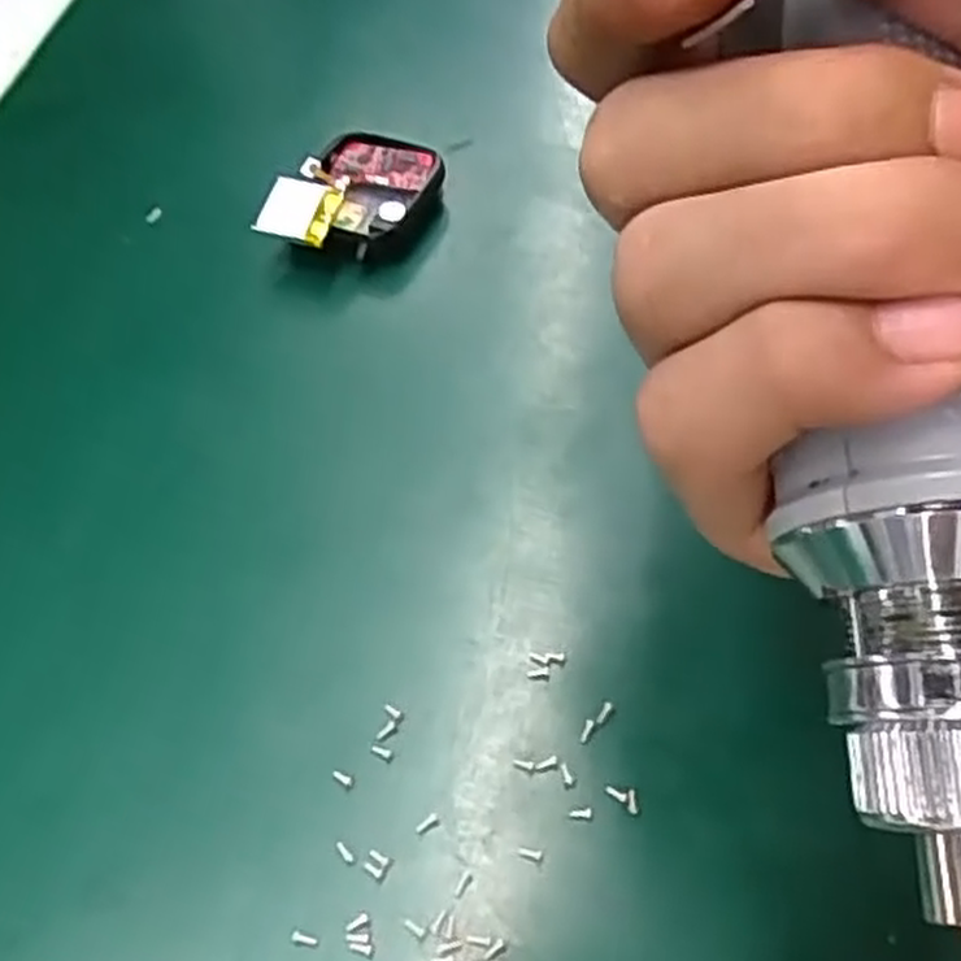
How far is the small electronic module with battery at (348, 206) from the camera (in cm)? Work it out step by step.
Edges: (275, 179), (430, 218)
Actual size ≈ 4.6 cm
Size in the image = √((430 - 275)² + (218 - 179)²) = 160 px
Focal length ≈ 1000 px
Depth = focal length · actual size / size in the image = 1000 · 4.6 / 160 = 28.8 cm
